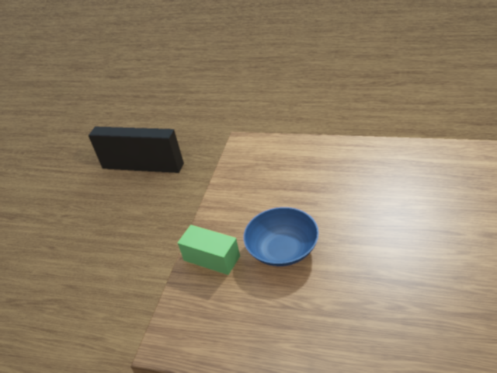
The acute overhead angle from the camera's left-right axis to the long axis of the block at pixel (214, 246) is 27°.
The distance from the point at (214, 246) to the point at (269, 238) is 0.119 metres.
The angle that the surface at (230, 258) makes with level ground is 90°.
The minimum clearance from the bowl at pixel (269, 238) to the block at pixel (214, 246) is 0.012 metres.
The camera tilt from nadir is 48°.
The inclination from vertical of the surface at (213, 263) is 0°.
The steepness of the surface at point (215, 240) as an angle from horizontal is 0°.
